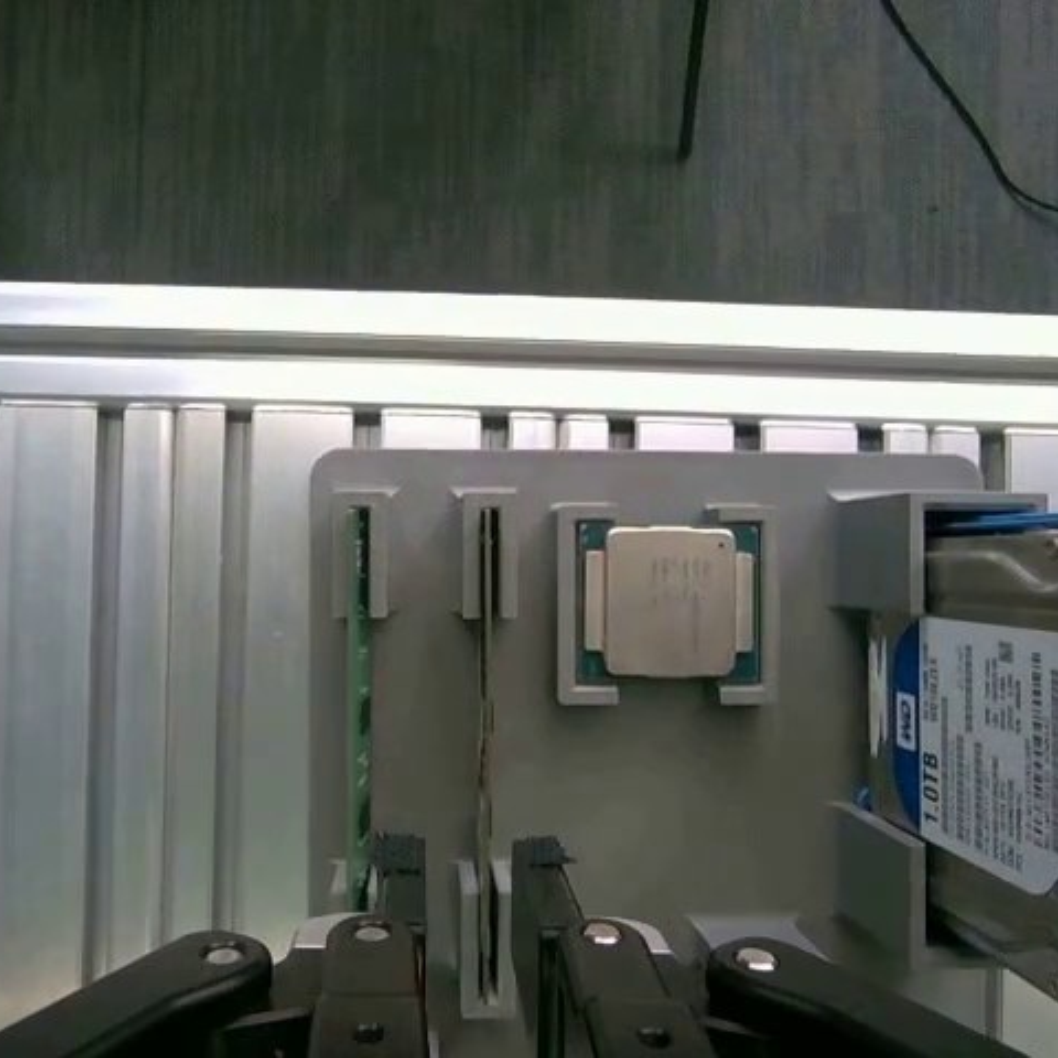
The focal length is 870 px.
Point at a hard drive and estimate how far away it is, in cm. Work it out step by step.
Position in the image: (1003, 693)
Edge pixels: (1000, 534), (1000, 962)
Size in pixels = 962 - 534 = 428 px
True size ≈ 10.0 cm
Distance = focal length × true size / size in pixels = 870 × 10.0 / 428 = 20.3 cm
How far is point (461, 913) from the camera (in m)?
0.243
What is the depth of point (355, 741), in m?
0.241
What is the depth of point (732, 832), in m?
0.262
